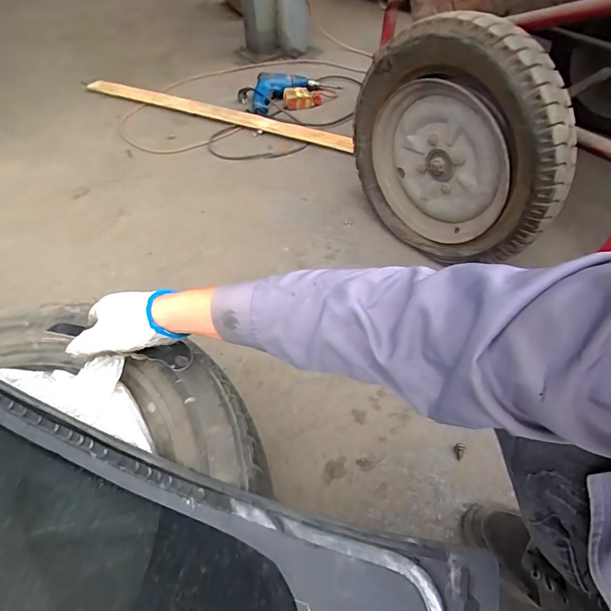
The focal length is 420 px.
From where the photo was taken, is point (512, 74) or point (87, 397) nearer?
point (87, 397)

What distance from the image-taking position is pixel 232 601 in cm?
36.5

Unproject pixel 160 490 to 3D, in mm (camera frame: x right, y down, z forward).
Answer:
(-147, 187, 432)

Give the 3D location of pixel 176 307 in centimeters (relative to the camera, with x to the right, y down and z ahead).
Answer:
(-12.8, 0.2, 42.2)

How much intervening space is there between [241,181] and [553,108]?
76.7 cm

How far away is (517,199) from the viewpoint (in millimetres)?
730

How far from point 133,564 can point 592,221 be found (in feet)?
4.193

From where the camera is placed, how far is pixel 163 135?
51.34 inches

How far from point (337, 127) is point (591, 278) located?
1.221 metres

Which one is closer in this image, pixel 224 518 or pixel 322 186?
pixel 224 518

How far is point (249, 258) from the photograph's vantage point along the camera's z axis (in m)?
0.965

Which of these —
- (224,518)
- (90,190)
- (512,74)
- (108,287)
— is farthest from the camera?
(90,190)

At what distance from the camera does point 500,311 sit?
262 mm

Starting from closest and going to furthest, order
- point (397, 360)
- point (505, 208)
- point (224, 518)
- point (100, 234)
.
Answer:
1. point (397, 360)
2. point (224, 518)
3. point (505, 208)
4. point (100, 234)

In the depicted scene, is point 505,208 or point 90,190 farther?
point 90,190

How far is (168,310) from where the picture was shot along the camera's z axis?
425 mm

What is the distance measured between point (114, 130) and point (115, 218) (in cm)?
44.4

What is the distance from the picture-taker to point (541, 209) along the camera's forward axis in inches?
27.94

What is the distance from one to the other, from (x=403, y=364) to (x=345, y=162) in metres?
1.000

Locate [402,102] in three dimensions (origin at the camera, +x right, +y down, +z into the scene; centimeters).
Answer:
(19.6, -41.3, 84.6)

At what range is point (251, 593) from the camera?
36.6 centimetres

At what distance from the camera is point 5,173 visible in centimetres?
113.2

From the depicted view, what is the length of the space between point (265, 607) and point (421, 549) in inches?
5.56
